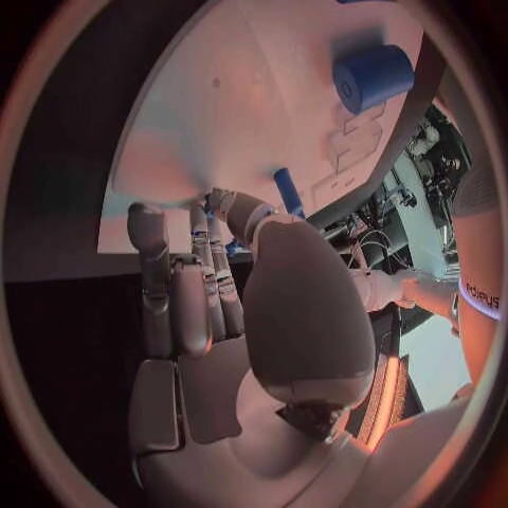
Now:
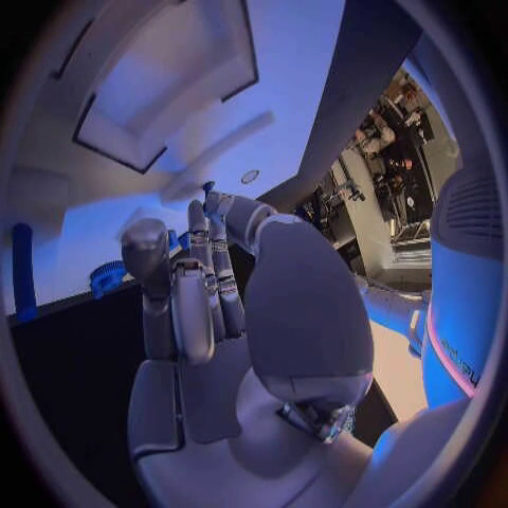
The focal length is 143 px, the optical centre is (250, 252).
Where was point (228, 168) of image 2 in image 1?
[344, 177]
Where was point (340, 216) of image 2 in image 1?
[392, 221]
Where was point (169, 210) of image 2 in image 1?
[310, 196]
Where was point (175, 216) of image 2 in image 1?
[308, 201]
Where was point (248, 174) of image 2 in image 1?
[348, 181]
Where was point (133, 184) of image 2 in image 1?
[313, 176]
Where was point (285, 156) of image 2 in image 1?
[364, 171]
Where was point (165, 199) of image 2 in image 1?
[314, 188]
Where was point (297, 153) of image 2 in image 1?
[370, 169]
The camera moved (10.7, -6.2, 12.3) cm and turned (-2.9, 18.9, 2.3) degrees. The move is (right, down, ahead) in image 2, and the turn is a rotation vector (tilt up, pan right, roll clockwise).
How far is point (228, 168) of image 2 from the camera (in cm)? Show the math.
Match in image 1: (344, 177)
Lens distortion: too large to triangulate
Depth ≈ 12.2 cm
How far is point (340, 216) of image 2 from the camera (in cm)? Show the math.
Match in image 1: (392, 221)
Lens distortion: too large to triangulate
Depth ≈ 131.2 cm
